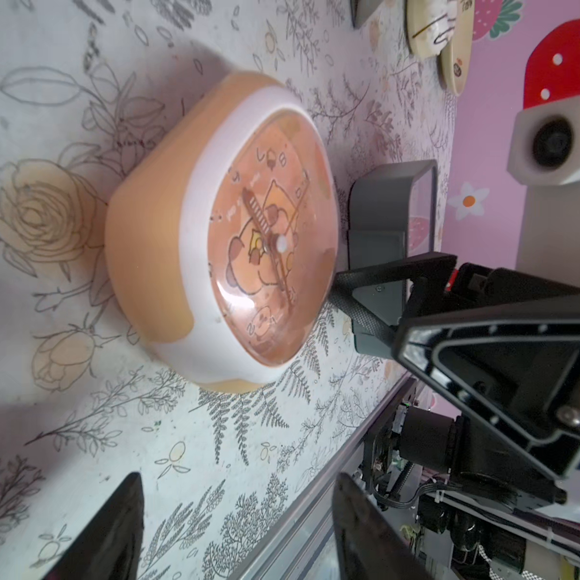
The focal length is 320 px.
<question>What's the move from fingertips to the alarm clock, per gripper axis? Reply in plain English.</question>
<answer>Should be 0.005 metres to the left, 0.068 metres up and 0.026 metres forward.</answer>
